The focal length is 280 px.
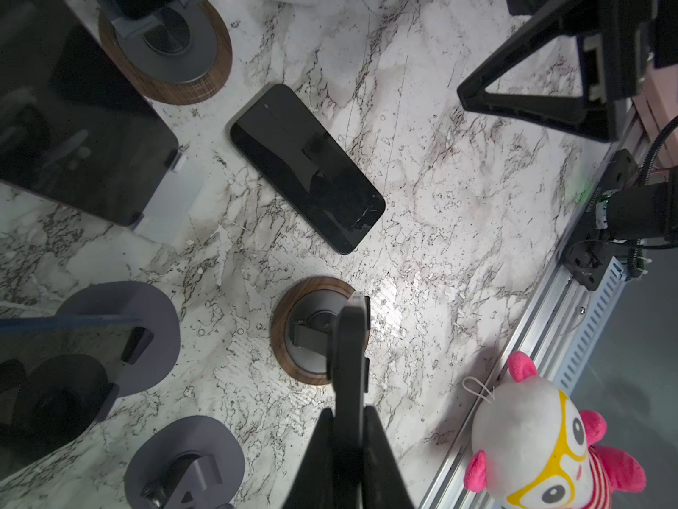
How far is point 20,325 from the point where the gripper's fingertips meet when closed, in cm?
12.2

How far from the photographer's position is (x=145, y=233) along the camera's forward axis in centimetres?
22.3

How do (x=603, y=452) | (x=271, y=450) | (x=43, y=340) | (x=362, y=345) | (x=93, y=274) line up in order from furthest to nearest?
(x=603, y=452), (x=271, y=450), (x=93, y=274), (x=43, y=340), (x=362, y=345)

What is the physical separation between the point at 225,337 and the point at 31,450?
121mm

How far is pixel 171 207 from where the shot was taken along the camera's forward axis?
22.9cm

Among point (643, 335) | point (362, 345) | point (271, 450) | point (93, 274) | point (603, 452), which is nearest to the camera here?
point (362, 345)

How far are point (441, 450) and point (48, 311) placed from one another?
0.374 m

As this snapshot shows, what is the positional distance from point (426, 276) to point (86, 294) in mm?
300

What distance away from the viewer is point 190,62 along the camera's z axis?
236 millimetres

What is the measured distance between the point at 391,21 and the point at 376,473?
36.9cm

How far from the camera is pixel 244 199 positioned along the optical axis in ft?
0.834

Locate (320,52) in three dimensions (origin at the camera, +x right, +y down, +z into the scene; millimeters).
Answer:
(-18, -182, 280)

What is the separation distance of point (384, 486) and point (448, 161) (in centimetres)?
31.9

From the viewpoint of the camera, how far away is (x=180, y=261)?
0.237m

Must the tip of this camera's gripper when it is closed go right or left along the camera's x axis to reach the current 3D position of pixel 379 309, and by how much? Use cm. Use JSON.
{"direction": "right", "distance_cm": 4.1}

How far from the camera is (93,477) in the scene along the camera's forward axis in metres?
0.213

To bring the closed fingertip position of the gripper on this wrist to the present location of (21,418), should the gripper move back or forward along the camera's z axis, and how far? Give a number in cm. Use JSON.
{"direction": "forward", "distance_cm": 2.9}

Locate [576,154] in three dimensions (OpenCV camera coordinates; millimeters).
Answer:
(328, -129, 388)

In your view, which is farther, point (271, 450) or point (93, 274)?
point (271, 450)

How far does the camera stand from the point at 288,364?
0.252m

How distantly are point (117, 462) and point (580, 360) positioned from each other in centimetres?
52.1

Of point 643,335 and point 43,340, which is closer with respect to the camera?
point 43,340

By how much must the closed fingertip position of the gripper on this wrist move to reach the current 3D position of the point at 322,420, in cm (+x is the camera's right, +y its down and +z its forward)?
(-0.6, -0.7, -1.0)

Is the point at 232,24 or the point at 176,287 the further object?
the point at 232,24

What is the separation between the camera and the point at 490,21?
0.348m

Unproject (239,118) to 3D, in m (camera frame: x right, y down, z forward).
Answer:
(-0.084, -0.108, 0.247)

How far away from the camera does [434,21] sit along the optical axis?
32.2cm
